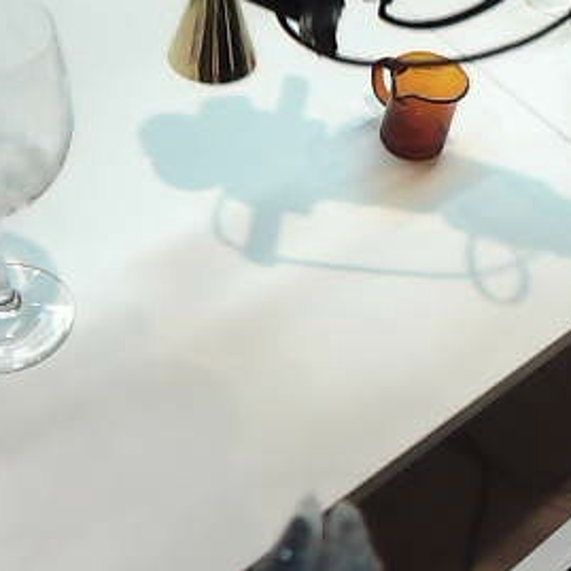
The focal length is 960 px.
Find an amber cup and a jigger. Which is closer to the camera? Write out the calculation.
Amber cup: pixel (419, 85), depth ≈ 69.3 cm
Jigger: pixel (211, 47), depth ≈ 55.0 cm
Comparison: 55.0 < 69.3
Closer to the camera: jigger
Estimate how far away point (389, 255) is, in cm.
64.5
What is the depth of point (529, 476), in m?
1.364
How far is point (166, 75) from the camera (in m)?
0.726
